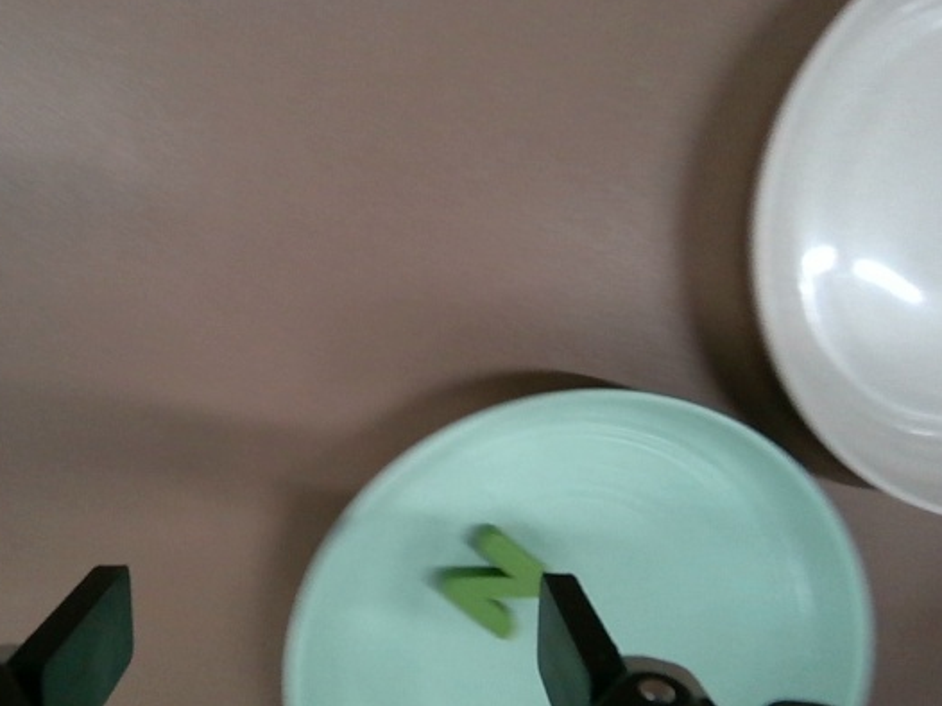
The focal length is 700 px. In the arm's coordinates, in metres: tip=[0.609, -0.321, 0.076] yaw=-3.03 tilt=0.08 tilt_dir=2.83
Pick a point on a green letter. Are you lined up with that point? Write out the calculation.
Green letter: at (493, 579)
Where the gripper would land: (334, 493)
Error right in the image ≈ 0.052 m
Error up in the image ≈ -0.026 m
Image right, in the arm's axes = (cos(yaw), sin(yaw)) = (cos(-3.03), sin(-3.03)) = (-0.994, -0.111)
Image up, in the arm's axes = (-sin(yaw), cos(yaw)) = (0.111, -0.994)
Move = error right * image right + error up * image up = 0.052 * (-0.994, -0.111) + (-0.026) * (0.111, -0.994) = (-0.055, 0.020) m
Goal = tip + move = (0.609, -0.321) + (-0.055, 0.020) = (0.554, -0.301) m
Distance to move = sqrt((-0.055)^2 + 0.020^2) = 0.059 m
Lined up (within 0.02 m)? 0.059 >= 0.02, so no
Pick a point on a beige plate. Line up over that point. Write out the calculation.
Beige plate: at (856, 264)
Where the gripper would land: (334, 493)
Error right in the image ≈ 0.181 m
Error up in the image ≈ 0.076 m
Image right, in the arm's axes = (cos(yaw), sin(yaw)) = (cos(-3.03), sin(-3.03)) = (-0.994, -0.111)
Image up, in the arm's axes = (-sin(yaw), cos(yaw)) = (0.111, -0.994)
Move = error right * image right + error up * image up = 0.181 * (-0.994, -0.111) + 0.076 * (0.111, -0.994) = (-0.171, -0.096) m
Goal = tip + move = (0.609, -0.321) + (-0.171, -0.096) = (0.438, -0.417) m
Distance to move = sqrt((-0.171)^2 + (-0.096)^2) = 0.196 m
Already lined up (within 0.02 m)? 0.196 >= 0.02, so no
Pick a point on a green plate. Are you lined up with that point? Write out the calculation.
Green plate: at (695, 567)
Where the gripper would land: (334, 493)
Error right in the image ≈ 0.129 m
Error up in the image ≈ -0.032 m
Image right, in the arm's axes = (cos(yaw), sin(yaw)) = (cos(-3.03), sin(-3.03)) = (-0.994, -0.111)
Image up, in the arm's axes = (-sin(yaw), cos(yaw)) = (0.111, -0.994)
Move = error right * image right + error up * image up = 0.129 * (-0.994, -0.111) + (-0.032) * (0.111, -0.994) = (-0.132, 0.017) m
Goal = tip + move = (0.609, -0.321) + (-0.132, 0.017) = (0.477, -0.304) m
Distance to move = sqrt((-0.132)^2 + 0.017^2) = 0.133 m
Lined up (within 0.02 m)? 0.133 >= 0.02, so no
